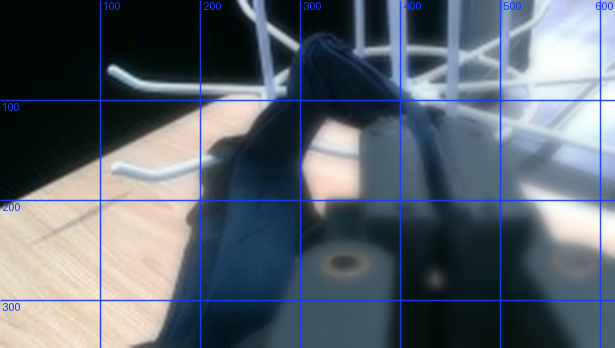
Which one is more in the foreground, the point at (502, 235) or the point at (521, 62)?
Closer: the point at (502, 235)
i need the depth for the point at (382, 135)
It's 0.10 m away.
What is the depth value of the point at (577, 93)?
About 2.02 m.
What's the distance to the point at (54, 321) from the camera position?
Around 0.43 m.
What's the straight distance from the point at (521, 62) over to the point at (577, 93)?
Roughly 0.22 m.
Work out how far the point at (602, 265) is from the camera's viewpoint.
Approximately 0.07 m.
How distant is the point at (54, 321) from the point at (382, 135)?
0.39 m
